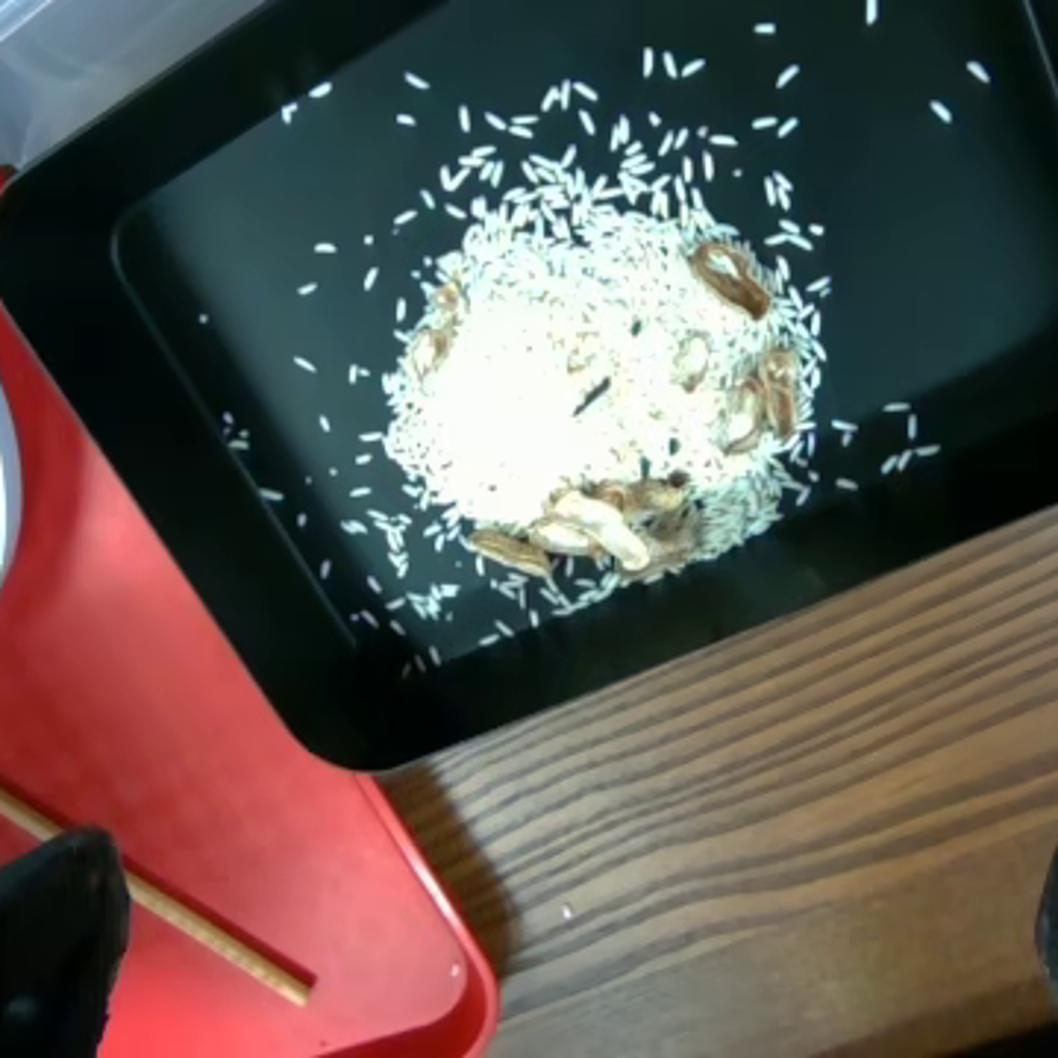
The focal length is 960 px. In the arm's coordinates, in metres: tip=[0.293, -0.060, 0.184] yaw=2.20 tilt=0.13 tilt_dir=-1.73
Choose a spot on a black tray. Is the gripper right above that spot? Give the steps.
Black tray: pixel (1038, 307)
Going straight down, the gripper lands at: (645, 433)
Gap right in the image ≈ 0.103 m
Gap up in the image ≈ 0.036 m
Image right, in the arm's axes = (cos(yaw), sin(yaw)) = (cos(2.20), sin(2.20)) = (-0.589, 0.808)
Image up, in the arm's axes = (-sin(yaw), cos(yaw)) = (-0.808, -0.589)
Move = gap right · image right + gap up · image up = 0.103 · (-0.589, 0.808) + 0.036 · (-0.808, -0.589) = (-0.090, 0.062) m
Target = tip + move = (0.293, -0.060) + (-0.090, 0.062) = (0.203, 0.002) m
Length of the move = √((-0.090)² + 0.062²) = 0.109 m
Lined up (within 0.02 m)? 0.109 ≥ 0.02, so no
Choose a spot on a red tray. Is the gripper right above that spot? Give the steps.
Red tray: pixel (98, 703)
Going straight down, the gripper lands at: (645, 433)
Gap right in the image ≈ -0.190 m
Gap up in the image ≈ -0.104 m
Image right, in the arm's axes = (cos(yaw), sin(yaw)) = (cos(2.20), sin(2.20)) = (-0.589, 0.808)
Image up, in the arm's axes = (-sin(yaw), cos(yaw)) = (-0.808, -0.589)
Move = gap right · image right + gap up · image up = -0.190 · (-0.589, 0.808) + (-0.104) · (-0.808, -0.589) = (0.196, -0.092) m
Target = tip + move = (0.293, -0.060) + (0.196, -0.092) = (0.489, -0.152) m
Length of the move = √(0.196² + (-0.092)²) = 0.217 m
Lined up (within 0.02 m)? 0.217 ≥ 0.02, so no
